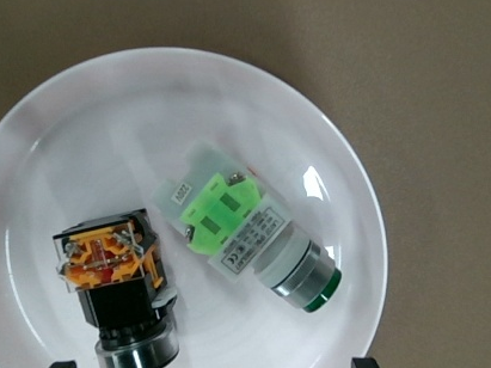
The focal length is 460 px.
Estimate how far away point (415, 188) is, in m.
0.206
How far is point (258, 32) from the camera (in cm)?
19.6
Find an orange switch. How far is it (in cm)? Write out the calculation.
Position in the image: (116, 293)
Edge pixels: (83, 309), (167, 281)
Size in the image = sqrt((167 - 83)^2 + (309 - 281)^2) = 89 px
True size ≈ 3.7 cm
Distance from the camera = focal length * true size / size in the image = 460 * 3.7 / 89 = 19.1 cm
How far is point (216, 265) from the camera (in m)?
0.181
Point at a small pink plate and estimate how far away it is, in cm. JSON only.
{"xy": [99, 126], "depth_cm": 20.1}
